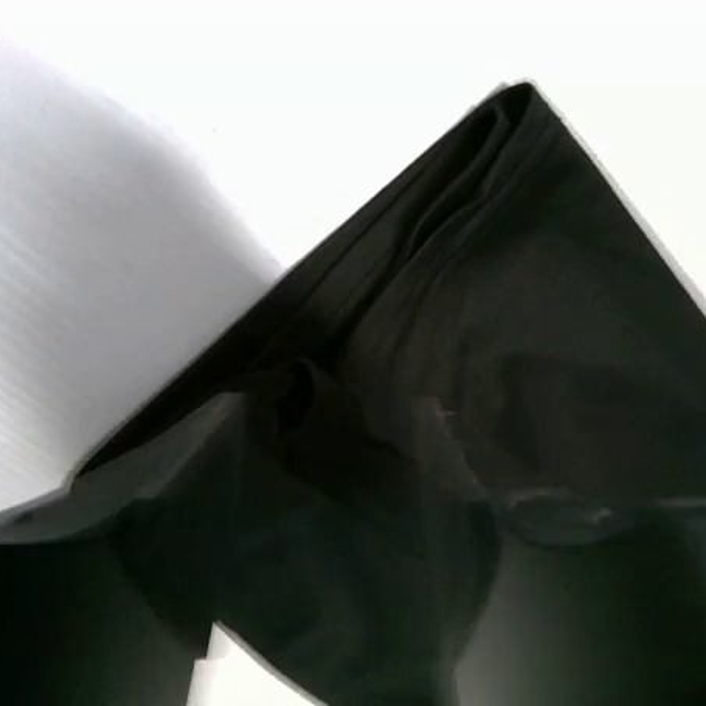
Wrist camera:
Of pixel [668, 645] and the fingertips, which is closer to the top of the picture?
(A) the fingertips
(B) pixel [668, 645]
(A) the fingertips

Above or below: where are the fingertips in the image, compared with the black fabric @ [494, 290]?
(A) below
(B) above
(A) below

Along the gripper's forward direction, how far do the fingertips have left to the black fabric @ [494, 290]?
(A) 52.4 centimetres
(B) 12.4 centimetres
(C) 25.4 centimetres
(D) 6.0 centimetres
(D) 6.0 centimetres

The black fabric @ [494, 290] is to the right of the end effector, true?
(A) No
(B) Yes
(B) Yes

